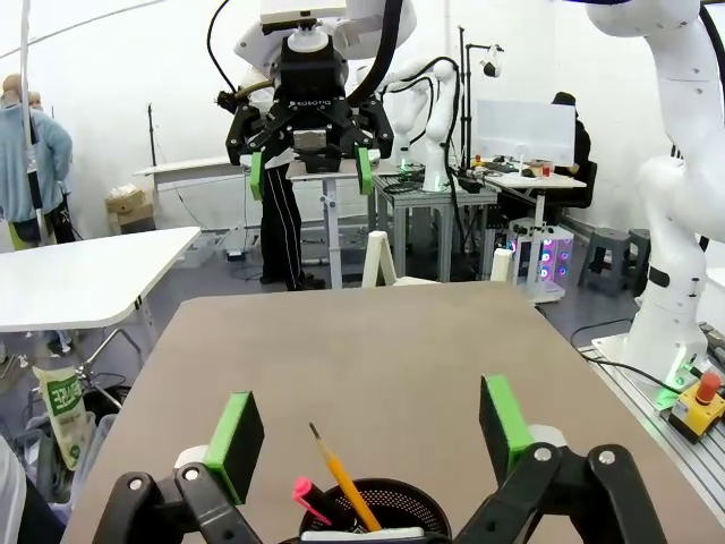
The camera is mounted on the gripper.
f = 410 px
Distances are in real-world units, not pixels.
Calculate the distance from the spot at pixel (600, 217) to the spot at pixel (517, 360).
3.58 m
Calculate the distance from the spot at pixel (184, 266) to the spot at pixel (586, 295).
3.37 m
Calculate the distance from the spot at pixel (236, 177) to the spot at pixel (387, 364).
3.39 m
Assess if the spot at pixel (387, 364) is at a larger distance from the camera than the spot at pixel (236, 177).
no
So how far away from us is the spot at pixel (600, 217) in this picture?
3.39 m
